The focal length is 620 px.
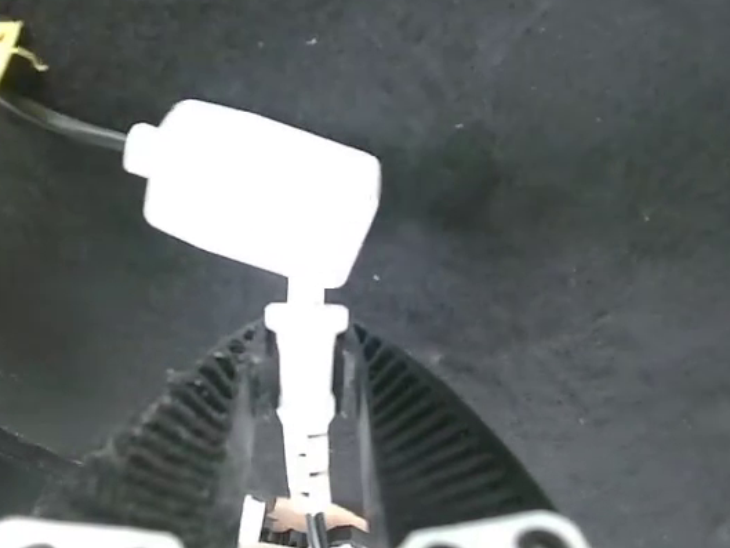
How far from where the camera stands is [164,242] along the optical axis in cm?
16.9

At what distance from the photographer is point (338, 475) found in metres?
0.238

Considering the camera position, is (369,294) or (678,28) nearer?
(678,28)

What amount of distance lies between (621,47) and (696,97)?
2.0 centimetres

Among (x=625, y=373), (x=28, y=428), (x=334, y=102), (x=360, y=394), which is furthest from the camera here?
(x=28, y=428)

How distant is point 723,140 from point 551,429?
11.1 cm

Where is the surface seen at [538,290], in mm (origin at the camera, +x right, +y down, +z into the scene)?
(47, 4, 171)

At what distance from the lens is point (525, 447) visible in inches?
8.66

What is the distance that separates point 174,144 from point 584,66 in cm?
8.7

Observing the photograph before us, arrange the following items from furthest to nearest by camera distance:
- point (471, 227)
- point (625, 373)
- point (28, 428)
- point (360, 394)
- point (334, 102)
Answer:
1. point (28, 428)
2. point (625, 373)
3. point (471, 227)
4. point (334, 102)
5. point (360, 394)

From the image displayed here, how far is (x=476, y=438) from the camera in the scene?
98 mm

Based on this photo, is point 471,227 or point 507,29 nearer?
point 507,29

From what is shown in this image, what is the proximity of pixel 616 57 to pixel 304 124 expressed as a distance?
6.7cm

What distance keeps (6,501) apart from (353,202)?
197 millimetres

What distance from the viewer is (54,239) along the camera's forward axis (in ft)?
0.563

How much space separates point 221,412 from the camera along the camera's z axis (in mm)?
103

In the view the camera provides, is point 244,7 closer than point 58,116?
Yes

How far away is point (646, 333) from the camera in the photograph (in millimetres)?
179

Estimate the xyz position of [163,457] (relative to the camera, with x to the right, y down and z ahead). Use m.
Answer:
(-0.030, 0.027, 0.092)

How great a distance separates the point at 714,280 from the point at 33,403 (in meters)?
0.222

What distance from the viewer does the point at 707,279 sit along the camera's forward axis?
164mm

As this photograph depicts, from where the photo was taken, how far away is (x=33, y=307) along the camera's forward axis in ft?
0.626

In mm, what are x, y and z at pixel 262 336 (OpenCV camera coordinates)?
(-21, 13, 126)
